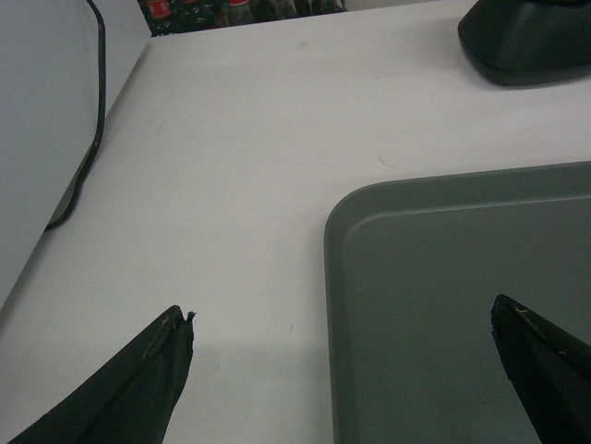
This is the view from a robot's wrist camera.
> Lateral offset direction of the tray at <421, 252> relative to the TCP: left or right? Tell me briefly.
Right for the tray at <421, 252>.
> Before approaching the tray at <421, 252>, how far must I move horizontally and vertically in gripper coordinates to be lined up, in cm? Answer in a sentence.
It's 5.6 centimetres right and 3.9 centimetres down in the gripper's frame.
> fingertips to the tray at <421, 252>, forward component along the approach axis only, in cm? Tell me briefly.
The tray at <421, 252>: 8.5 centimetres.
